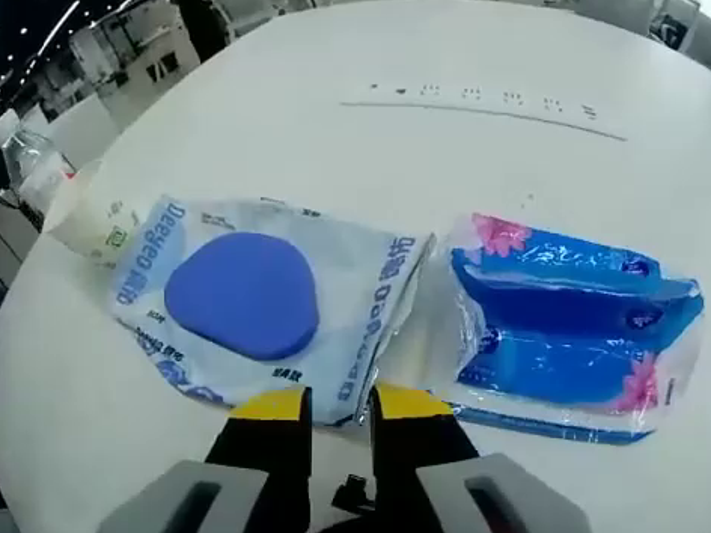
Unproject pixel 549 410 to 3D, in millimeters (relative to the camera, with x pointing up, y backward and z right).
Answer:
(-66, -115, 88)

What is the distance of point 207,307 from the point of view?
16.9 cm

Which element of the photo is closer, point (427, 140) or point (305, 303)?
point (305, 303)

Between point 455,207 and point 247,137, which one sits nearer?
point 455,207

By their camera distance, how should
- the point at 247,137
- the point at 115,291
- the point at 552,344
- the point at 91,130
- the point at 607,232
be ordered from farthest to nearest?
1. the point at 91,130
2. the point at 247,137
3. the point at 115,291
4. the point at 607,232
5. the point at 552,344

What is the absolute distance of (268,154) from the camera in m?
0.266

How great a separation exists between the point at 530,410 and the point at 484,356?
0.118 ft

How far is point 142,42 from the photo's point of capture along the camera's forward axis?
9.901 ft

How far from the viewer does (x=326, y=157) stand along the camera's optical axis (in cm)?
24.6

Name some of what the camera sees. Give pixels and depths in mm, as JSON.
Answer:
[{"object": "wipes pack", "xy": [258, 300], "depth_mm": 165}]

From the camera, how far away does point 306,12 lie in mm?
669

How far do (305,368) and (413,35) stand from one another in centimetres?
49.2

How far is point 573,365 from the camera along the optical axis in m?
0.114

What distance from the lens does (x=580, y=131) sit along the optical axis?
0.697ft

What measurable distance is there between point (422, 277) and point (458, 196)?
65 mm

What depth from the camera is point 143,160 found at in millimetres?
336

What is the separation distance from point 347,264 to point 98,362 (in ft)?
0.665

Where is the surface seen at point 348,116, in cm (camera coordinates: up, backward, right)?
(14.0, -27.6, -0.5)
